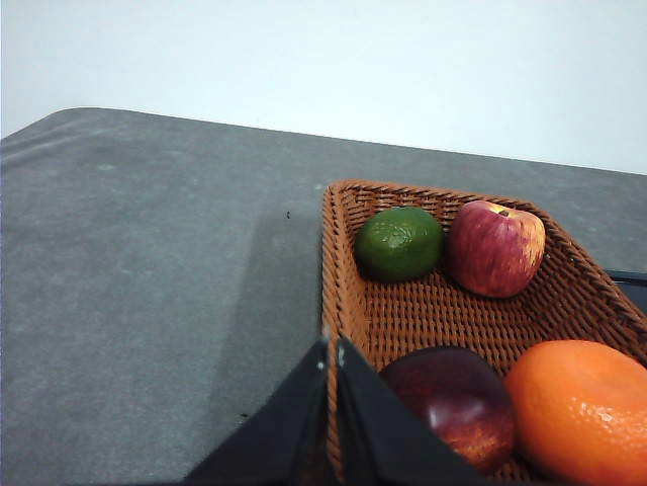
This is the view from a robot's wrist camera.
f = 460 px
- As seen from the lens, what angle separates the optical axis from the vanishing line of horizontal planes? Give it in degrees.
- Roughly 30°
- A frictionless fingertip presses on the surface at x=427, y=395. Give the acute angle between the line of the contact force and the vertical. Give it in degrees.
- Roughly 17°
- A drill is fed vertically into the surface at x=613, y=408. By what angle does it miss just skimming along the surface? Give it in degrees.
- Roughly 71°
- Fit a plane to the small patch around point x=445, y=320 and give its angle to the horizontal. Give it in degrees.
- Roughly 3°
